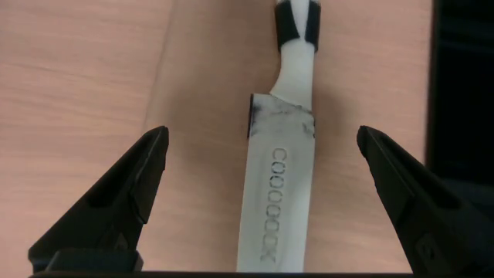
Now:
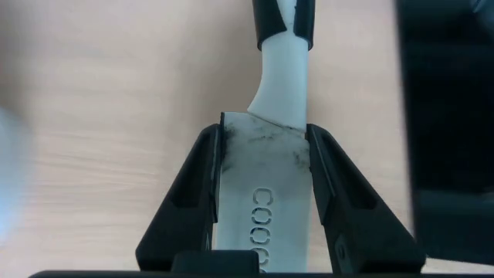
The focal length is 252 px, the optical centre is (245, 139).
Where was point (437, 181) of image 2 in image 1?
[451, 153]
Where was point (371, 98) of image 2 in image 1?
[388, 51]
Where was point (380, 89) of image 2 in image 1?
[400, 42]
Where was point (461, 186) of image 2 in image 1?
[477, 160]
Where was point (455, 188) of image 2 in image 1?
[470, 162]
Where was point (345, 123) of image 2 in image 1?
[354, 78]
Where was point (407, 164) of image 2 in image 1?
[421, 131]
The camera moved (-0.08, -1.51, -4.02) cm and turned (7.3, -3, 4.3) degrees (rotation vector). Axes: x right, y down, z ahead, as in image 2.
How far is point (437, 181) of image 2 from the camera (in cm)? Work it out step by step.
In image 1: (451, 153)
Lens distortion: small
With the camera's turn undone = (451, 153) rotated by (-7.3, 3, -4.3) degrees = (478, 170)
Disparity in x = 478 - 437 = 41 px
Pixels from centre = 478 - 245 = 233 px
Depth = (focal length · move right - pixels from centre · move ahead) / disparity = (252 · (-0.08) - 233 · (-4.02)) / 41 = (-20.16 - (-936.66)) / 41 = 916.5 / 41 = 22.4 cm
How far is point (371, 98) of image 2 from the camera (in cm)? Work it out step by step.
In image 1: (388, 51)
Lens distortion: small
With the camera's turn undone = (388, 51) rotated by (-7.3, 3, -4.3) degrees = (394, 73)
Disparity in y = 73 - 98 = -25 px
Pixels from centre = 73 - 139 = -66 px
Depth = (focal length · move down - pixels from centre · move ahead) / disparity = (252 · (-1.51) - (-66) · (-4.02)) / (-25) = (-380.52 - 265.32) / (-25) = -645.84 / (-25) = 25.8 cm
